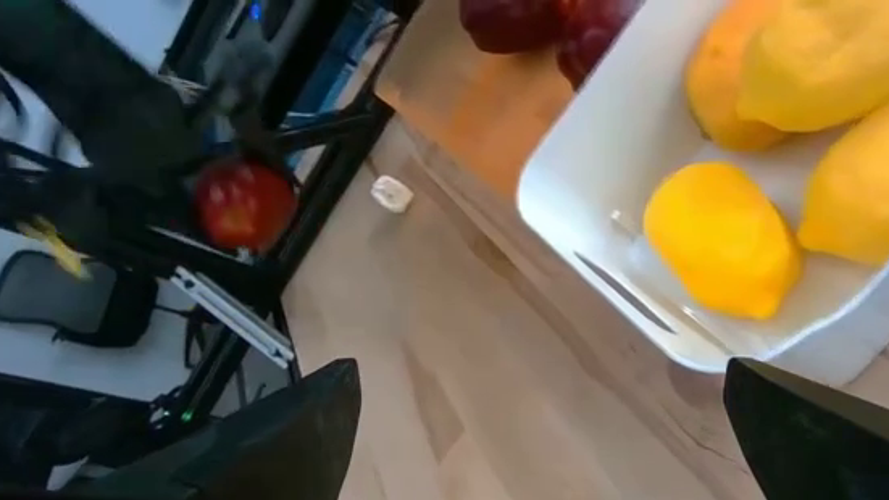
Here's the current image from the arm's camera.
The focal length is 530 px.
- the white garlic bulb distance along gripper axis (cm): 36
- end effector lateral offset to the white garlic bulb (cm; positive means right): -11
